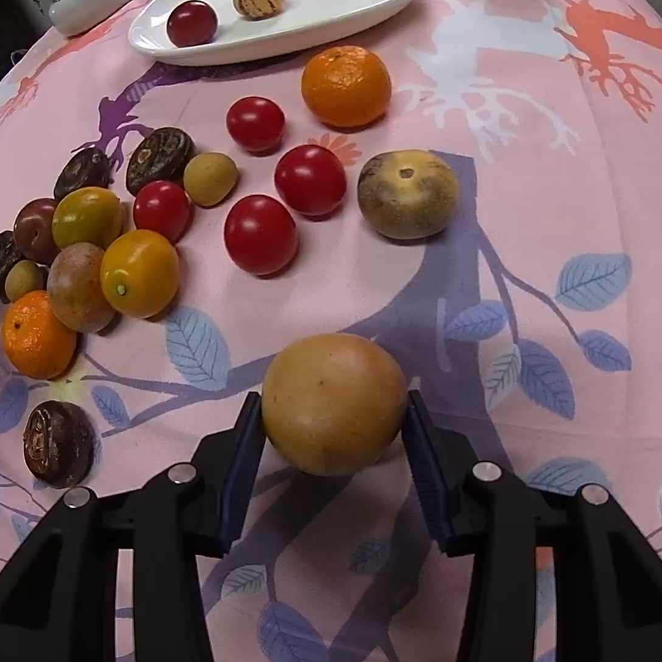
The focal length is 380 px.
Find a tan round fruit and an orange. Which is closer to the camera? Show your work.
Tan round fruit: pixel (335, 393), depth ≈ 9.6 cm
Orange: pixel (346, 85), depth ≈ 15.9 cm
Comparison: 9.6 < 15.9
Closer: tan round fruit
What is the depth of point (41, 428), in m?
0.129
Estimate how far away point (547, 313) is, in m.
0.139
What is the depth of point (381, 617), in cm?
10.7
